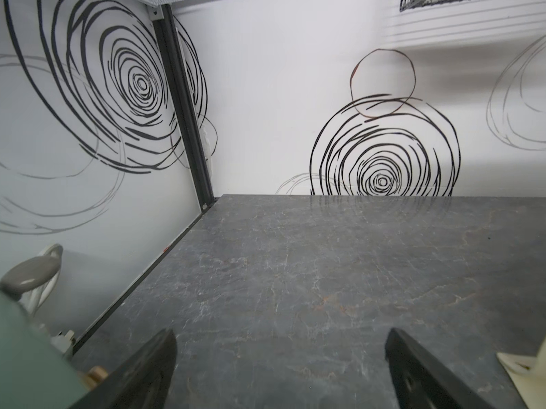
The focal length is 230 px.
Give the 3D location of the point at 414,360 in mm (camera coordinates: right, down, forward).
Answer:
(47, 48, 73)

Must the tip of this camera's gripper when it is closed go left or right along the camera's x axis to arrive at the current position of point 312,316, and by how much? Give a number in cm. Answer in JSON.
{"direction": "right", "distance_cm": 4.1}

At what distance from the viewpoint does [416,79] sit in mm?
430

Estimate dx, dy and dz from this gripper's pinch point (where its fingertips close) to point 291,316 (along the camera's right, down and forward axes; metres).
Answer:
(0.018, 0.069, 0.164)

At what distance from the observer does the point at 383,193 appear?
20.53 inches

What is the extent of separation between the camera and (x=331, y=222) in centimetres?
42.0

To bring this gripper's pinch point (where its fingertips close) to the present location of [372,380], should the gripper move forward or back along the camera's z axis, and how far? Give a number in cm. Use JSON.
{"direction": "forward", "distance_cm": 10.1}

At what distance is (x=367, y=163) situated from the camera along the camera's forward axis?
0.509 meters

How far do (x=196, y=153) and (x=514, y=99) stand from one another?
64.3cm

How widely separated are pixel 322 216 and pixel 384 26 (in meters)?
0.342

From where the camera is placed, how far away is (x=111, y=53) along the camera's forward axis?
0.372 meters

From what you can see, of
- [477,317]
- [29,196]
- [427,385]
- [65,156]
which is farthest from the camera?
[65,156]

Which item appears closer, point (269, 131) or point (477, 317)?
point (477, 317)

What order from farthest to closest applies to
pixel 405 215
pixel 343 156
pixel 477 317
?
pixel 343 156 → pixel 405 215 → pixel 477 317

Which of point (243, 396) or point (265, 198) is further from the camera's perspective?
point (265, 198)

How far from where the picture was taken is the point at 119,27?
38.4cm

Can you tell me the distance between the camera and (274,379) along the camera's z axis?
0.676 feet

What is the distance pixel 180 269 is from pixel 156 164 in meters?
0.219

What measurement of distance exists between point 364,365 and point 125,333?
258 millimetres

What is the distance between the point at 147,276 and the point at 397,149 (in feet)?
1.705

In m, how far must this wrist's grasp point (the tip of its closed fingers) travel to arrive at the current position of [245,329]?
0.179

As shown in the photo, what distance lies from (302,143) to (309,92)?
0.331 feet

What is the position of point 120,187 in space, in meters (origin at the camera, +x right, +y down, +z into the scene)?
(-0.249, -0.026, 0.387)

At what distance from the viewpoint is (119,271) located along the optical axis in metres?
0.377

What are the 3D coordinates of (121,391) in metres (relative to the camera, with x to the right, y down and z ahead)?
(-0.042, 0.049, 0.065)

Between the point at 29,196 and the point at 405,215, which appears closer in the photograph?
the point at 29,196

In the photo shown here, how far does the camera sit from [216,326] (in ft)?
0.852
